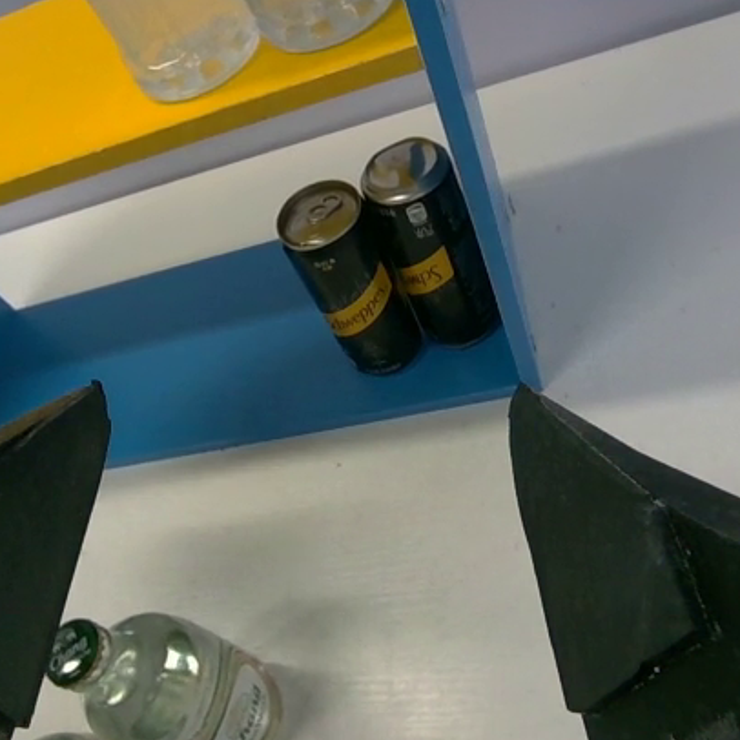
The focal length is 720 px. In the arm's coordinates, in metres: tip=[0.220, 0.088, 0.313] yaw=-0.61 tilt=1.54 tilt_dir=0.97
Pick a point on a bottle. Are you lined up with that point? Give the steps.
Bottle: pixel (172, 691)
Going straight down, the gripper lands at: (539, 691)
Error right in the picture ≈ -0.152 m
Error up in the picture ≈ -0.010 m
Picture right, in the arm's axes = (cos(yaw), sin(yaw)) = (cos(-0.61), sin(-0.61)) = (0.820, -0.573)
Picture up, in the arm's axes = (-sin(yaw), cos(yaw)) = (0.573, 0.820)
Move = error right · picture right + error up · picture up = -0.152 · (0.820, -0.573) + (-0.010) · (0.573, 0.820) = (-0.130, 0.079) m
New position = tip + move = (0.220, 0.088) + (-0.130, 0.079) = (0.090, 0.167) m
Length of the move = √((-0.130)² + 0.079²) = 0.152 m
Lined up (within 0.02 m)? 0.152 ≥ 0.02, so no
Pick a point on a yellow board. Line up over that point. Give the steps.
Yellow board: pixel (26, 104)
Going straight down, the gripper lands at: (539, 691)
Error right in the picture ≈ -0.187 m
Error up in the picture ≈ 0.250 m
Picture right, in the arm's axes = (cos(yaw), sin(yaw)) = (cos(-0.61), sin(-0.61)) = (0.820, -0.573)
Picture up, in the arm's axes = (-sin(yaw), cos(yaw)) = (0.573, 0.820)
Move = error right · picture right + error up · picture up = -0.187 · (0.820, -0.573) + 0.250 · (0.573, 0.820) = (-0.010, 0.312) m
New position = tip + move = (0.220, 0.088) + (-0.010, 0.312) = (0.210, 0.400) m
Length of the move = √((-0.010)² + 0.312²) = 0.312 m
Lined up before the move (within 0.02 m)? 0.312 ≥ 0.02, so no
